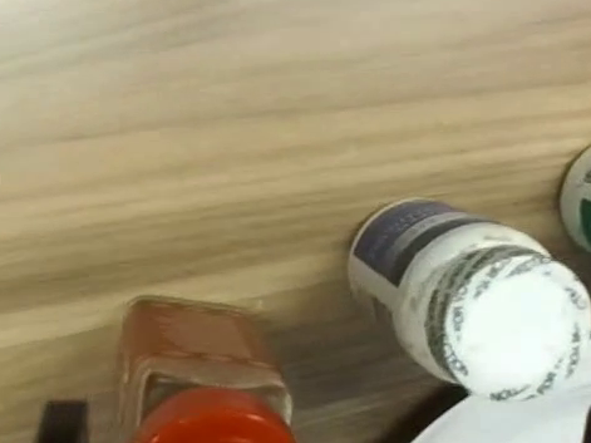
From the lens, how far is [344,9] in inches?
12.15

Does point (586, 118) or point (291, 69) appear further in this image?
point (586, 118)

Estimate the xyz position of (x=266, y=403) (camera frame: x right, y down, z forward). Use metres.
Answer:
(-0.007, 0.045, 0.224)

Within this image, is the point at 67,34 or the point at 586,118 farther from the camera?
the point at 586,118

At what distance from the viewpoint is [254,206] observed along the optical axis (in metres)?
0.312

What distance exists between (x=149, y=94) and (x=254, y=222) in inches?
2.15

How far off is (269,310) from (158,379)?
0.297 ft

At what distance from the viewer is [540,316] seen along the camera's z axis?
245 mm

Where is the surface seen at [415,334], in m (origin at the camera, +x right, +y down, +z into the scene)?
(0.032, 0.031, 0.258)

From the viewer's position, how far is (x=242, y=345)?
10.52 inches

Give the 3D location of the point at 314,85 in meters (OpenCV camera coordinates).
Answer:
(0.005, -0.044, 0.310)

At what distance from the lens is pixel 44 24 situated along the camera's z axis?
29.1cm

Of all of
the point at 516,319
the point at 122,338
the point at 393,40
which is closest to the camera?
the point at 516,319

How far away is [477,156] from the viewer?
1.065 feet

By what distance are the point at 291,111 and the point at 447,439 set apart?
12.2cm

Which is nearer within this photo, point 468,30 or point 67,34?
point 67,34

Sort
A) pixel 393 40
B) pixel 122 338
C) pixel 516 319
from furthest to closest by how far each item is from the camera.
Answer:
pixel 393 40 > pixel 122 338 > pixel 516 319

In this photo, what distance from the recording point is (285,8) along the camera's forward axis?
0.305 metres

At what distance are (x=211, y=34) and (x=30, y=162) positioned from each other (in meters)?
0.071

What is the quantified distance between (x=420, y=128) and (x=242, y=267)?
0.075 metres

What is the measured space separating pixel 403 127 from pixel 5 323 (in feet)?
0.488

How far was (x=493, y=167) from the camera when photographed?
0.326 metres

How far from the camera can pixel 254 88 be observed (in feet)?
1.005
